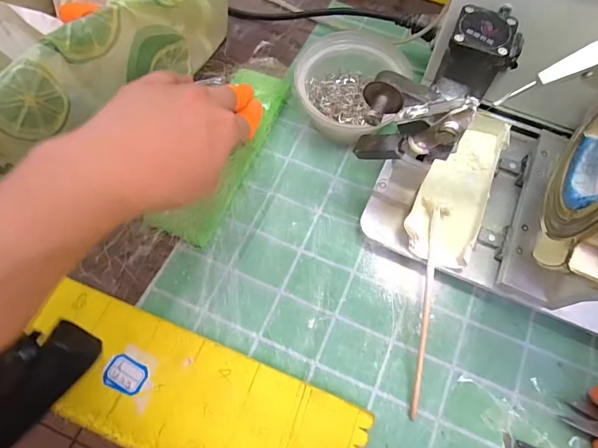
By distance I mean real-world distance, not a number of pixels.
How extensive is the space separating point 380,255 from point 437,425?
13.1cm

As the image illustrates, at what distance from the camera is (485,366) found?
280 millimetres

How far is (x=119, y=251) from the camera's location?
12.73 inches

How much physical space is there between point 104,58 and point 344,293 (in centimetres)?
26.0

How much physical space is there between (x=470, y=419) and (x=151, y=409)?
22.5cm

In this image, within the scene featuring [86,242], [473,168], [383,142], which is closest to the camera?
[86,242]

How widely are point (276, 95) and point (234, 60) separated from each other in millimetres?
76

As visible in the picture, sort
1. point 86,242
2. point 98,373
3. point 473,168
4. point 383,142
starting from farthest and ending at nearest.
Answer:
point 473,168
point 98,373
point 383,142
point 86,242

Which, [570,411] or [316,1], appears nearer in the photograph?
[570,411]

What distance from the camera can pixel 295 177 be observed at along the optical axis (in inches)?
13.63

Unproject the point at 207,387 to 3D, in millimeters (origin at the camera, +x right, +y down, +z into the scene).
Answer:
(-63, 115, 270)

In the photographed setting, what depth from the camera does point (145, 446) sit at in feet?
0.847

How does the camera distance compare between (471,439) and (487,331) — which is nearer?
(471,439)

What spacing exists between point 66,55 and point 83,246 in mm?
151

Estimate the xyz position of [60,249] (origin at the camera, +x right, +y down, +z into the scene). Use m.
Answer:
(-0.118, 0.013, 0.197)

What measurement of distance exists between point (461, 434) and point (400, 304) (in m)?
0.099

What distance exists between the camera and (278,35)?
1.348 ft

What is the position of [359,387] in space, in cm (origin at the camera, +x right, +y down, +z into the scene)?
(4.5, 12.1, 27.8)

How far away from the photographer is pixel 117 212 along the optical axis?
0.212m

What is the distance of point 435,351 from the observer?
286 millimetres

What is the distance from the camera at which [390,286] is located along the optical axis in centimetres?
30.5

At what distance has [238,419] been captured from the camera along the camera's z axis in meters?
0.261

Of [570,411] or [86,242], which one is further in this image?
[570,411]
